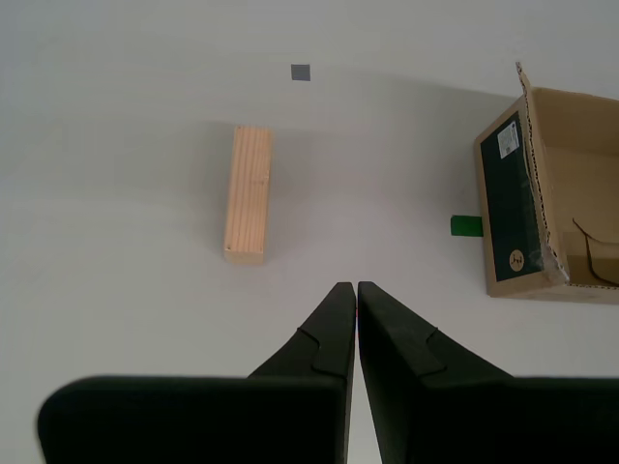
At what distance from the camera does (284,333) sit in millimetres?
339

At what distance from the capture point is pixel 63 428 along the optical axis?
0.118 ft

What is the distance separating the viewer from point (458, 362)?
0.201ft

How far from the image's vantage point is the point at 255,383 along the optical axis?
0.034 metres

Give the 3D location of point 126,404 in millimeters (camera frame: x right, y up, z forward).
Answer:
(-17, -15, 35)

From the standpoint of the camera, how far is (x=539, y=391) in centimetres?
3.4

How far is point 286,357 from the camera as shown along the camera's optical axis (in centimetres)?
6.3

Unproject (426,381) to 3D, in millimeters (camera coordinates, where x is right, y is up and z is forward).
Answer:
(17, -21, 56)

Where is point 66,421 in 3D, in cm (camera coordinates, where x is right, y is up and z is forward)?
(-2.3, -1.7, 3.6)

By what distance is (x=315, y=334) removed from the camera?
72 mm

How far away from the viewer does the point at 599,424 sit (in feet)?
0.114

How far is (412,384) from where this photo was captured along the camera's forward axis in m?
0.060

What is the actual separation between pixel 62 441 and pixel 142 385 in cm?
1.1
